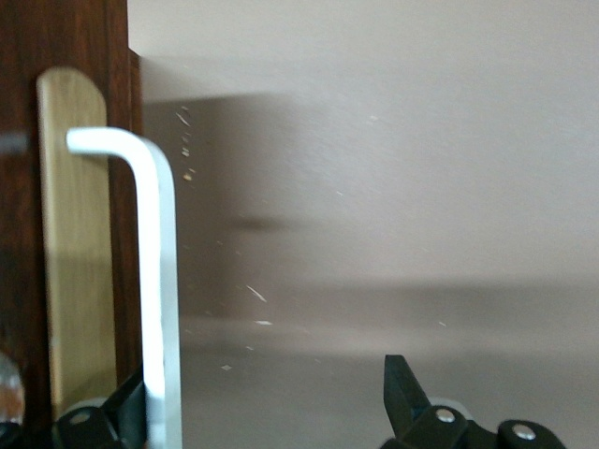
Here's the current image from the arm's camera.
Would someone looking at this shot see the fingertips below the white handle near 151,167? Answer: Yes.
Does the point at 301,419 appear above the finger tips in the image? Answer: No.
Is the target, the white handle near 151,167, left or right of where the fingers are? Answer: Left.
